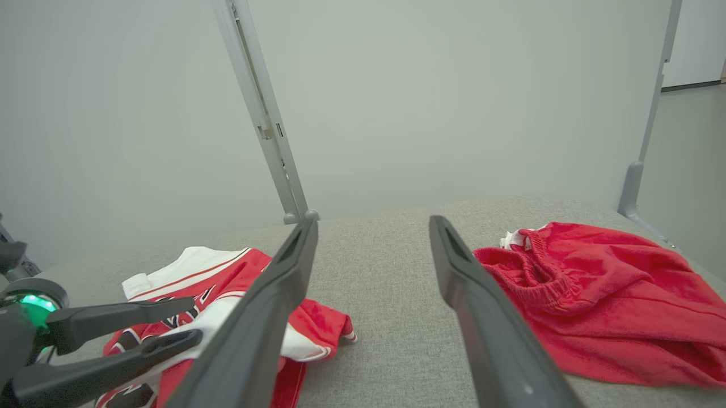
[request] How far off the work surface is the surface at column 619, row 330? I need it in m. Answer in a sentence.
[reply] Its height is 0.023 m.
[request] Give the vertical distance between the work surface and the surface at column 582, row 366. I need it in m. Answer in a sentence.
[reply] It's 0.000 m up.
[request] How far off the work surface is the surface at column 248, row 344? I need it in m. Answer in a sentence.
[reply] Its height is 0.166 m.
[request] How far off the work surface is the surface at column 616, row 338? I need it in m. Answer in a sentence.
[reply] It's 0.015 m up.
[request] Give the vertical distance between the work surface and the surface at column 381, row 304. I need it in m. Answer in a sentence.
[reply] Its height is 0.000 m.
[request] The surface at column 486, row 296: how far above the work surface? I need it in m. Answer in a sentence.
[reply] It's 0.157 m up.
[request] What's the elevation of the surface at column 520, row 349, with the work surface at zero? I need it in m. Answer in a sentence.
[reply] It's 0.155 m up.
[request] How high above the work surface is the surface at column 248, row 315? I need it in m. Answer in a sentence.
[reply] Its height is 0.167 m.
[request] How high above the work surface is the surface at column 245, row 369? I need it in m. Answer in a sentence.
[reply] Its height is 0.165 m.
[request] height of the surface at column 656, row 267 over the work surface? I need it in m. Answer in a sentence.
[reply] Its height is 0.027 m.
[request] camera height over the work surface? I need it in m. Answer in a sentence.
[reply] The camera is at 0.215 m.
